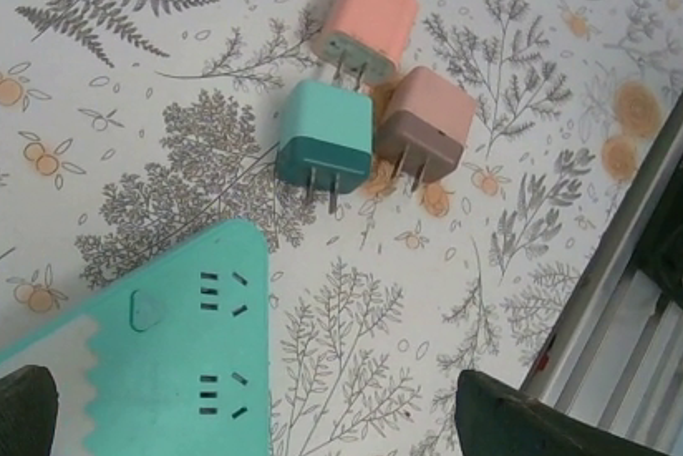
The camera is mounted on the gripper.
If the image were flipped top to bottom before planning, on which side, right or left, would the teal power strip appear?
left

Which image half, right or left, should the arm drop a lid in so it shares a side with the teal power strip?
left

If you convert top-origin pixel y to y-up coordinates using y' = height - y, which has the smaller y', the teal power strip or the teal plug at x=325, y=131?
the teal power strip

